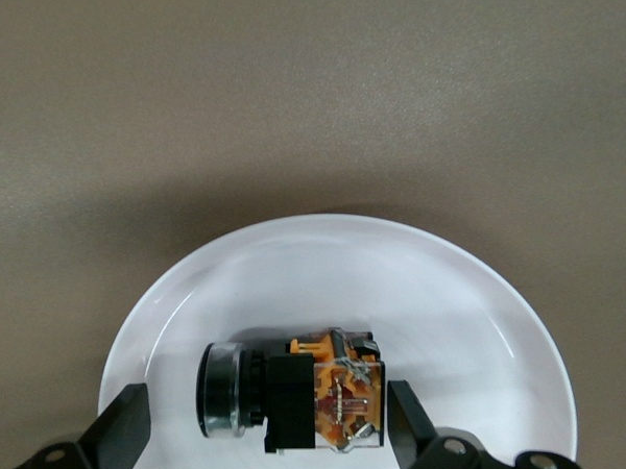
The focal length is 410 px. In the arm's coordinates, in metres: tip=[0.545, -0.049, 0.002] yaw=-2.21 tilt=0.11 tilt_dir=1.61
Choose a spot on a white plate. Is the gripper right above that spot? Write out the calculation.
White plate: at (376, 272)
Spot straight below the gripper: (267, 389)
Gap right in the picture ≈ 0.043 m
Gap up in the picture ≈ 0.048 m
Picture right, in the arm's axes = (cos(yaw), sin(yaw)) = (cos(-2.21), sin(-2.21)) = (-0.597, -0.803)
Picture up, in the arm's axes = (-sin(yaw), cos(yaw)) = (0.803, -0.597)
Move = gap right · picture right + gap up · picture up = 0.043 · (-0.597, -0.803) + 0.048 · (0.803, -0.597) = (0.013, -0.063) m
New position = tip + move = (0.545, -0.049) + (0.013, -0.063) = (0.558, -0.112) m
Length of the move = √(0.013² + (-0.063)²) = 0.064 m
Lined up (within 0.02 m)? 0.064 ≥ 0.02, so no
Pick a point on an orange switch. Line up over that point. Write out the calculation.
Orange switch: at (292, 402)
Spot straight below the gripper: (267, 389)
Gap right in the picture ≈ 0.012 m
Gap up in the picture ≈ 0.006 m, ignoring height (the point only appears below the landing spot because of the viewpoint)
Picture right, in the arm's axes = (cos(yaw), sin(yaw)) = (cos(-2.21), sin(-2.21)) = (-0.597, -0.803)
Picture up, in the arm's axes = (-sin(yaw), cos(yaw)) = (0.803, -0.597)
Move = gap right · picture right + gap up · picture up = 0.012 · (-0.597, -0.803) + 0.006 · (0.803, -0.597) = (-0.002, -0.013) m
New position = tip + move = (0.545, -0.049) + (-0.002, -0.013) = (0.543, -0.062) m
Length of the move = √((-0.002)² + (-0.013)²) = 0.013 m
Lined up already (within 0.02 m)? 0.013 < 0.02, so yes
